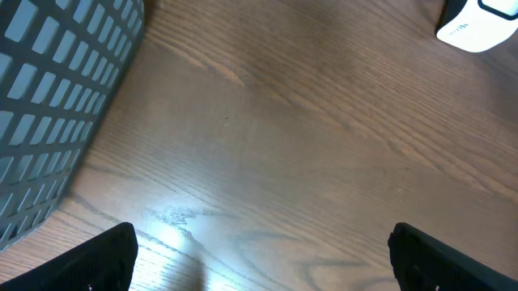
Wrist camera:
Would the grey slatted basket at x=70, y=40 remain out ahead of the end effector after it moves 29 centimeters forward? No.
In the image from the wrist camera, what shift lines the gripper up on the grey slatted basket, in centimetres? Aligning the claw with the grey slatted basket in the end effector's frame takes 15.6 centimeters to the left and 5.7 centimeters up.
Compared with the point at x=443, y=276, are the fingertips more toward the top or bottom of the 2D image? The fingertips are closer to the top edge than the point at x=443, y=276.
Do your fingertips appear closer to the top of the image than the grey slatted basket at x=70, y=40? No.
